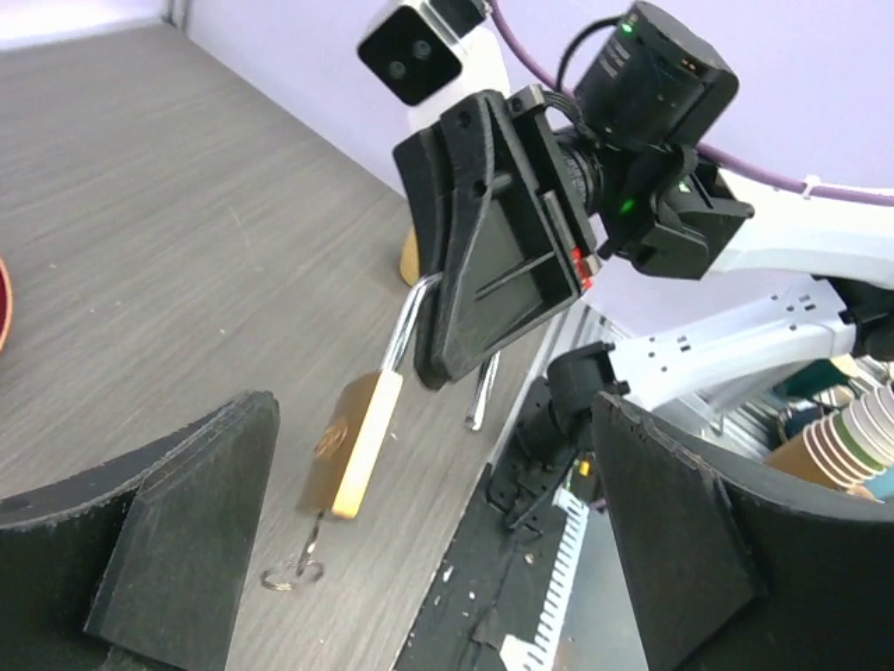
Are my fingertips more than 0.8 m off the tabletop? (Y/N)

N.

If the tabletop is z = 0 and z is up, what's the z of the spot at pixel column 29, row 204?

Around 0.000 m.

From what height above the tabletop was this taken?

Around 0.446 m.

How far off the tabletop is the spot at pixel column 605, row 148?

Around 0.346 m.

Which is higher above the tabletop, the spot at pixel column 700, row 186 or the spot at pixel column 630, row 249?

The spot at pixel column 700, row 186.

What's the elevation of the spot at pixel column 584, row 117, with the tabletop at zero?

Around 0.352 m.

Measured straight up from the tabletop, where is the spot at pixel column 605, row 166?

Around 0.338 m.

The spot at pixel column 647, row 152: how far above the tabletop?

Around 0.356 m.

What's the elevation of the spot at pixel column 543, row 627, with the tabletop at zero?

Around 0.000 m.

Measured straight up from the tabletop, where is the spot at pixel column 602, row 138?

Around 0.350 m.

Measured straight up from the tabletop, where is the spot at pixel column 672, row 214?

Around 0.332 m.

